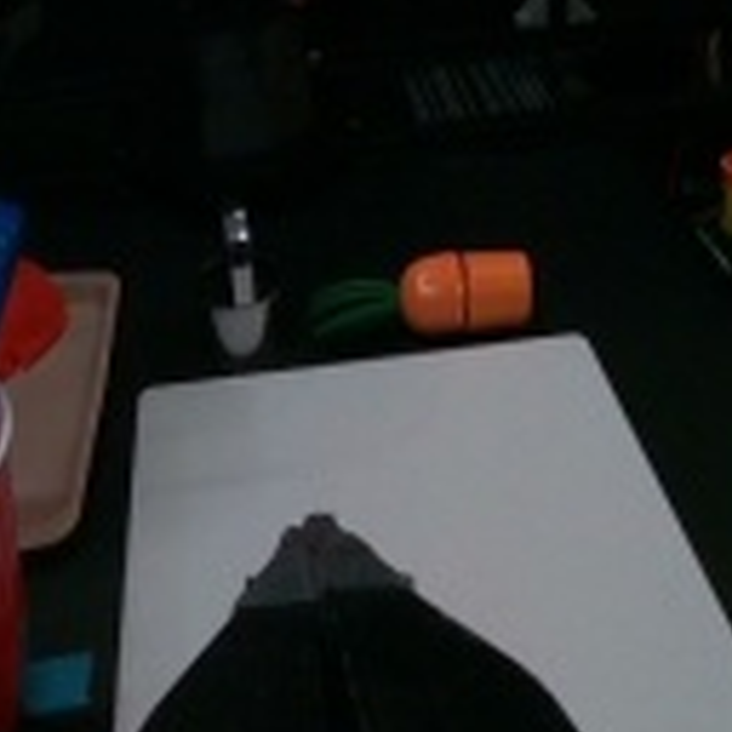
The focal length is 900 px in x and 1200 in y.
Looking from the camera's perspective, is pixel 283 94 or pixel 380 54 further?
pixel 380 54

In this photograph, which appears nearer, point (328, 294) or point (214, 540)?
point (214, 540)

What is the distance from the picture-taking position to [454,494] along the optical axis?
1.446 ft

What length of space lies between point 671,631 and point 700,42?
586mm

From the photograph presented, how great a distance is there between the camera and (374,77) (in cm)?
80.8

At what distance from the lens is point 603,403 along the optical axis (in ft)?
1.589

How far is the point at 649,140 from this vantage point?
0.720 m

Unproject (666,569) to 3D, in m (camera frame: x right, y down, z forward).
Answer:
(0.133, 0.068, 0.406)

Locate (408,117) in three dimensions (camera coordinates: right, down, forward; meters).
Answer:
(0.034, -0.152, 0.749)

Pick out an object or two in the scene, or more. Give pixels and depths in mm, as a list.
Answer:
- white board (700, 666): 370 mm

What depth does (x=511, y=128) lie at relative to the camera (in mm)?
694

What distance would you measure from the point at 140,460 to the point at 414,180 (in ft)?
0.927

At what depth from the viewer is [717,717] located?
13.91 inches

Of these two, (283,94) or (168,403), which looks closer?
(168,403)

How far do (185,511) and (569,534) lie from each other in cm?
18.4

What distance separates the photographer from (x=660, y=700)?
0.359 m

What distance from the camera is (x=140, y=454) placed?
46.7 cm

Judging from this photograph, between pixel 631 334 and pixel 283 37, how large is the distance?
0.951 feet
